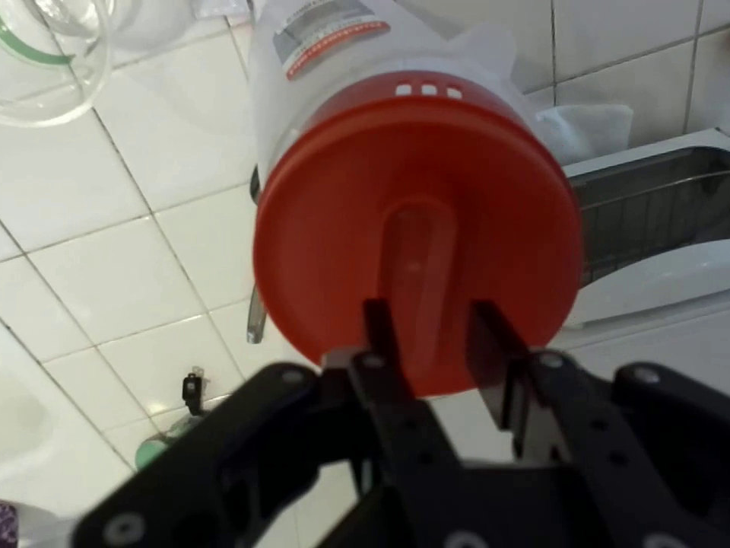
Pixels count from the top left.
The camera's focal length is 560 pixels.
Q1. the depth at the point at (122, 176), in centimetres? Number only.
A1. 42.0

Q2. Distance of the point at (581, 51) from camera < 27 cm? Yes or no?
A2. no

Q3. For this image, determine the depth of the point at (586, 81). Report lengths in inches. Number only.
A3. 17.6

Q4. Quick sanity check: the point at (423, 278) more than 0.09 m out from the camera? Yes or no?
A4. yes

